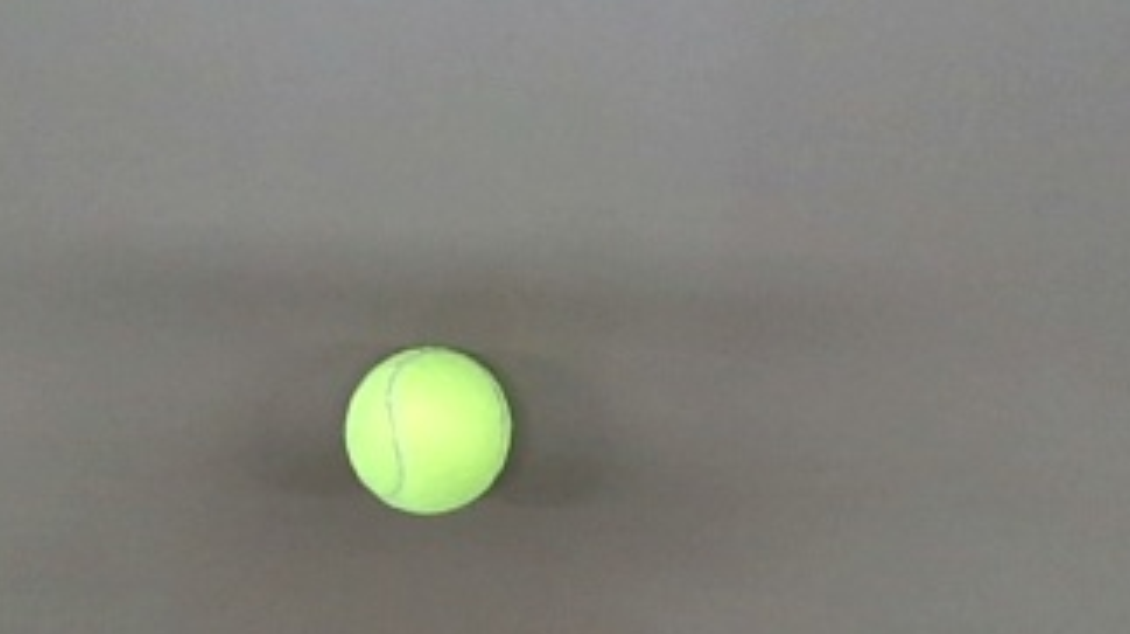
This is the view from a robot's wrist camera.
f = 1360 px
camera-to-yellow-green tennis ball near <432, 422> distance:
50 cm
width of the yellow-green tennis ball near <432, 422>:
6 cm
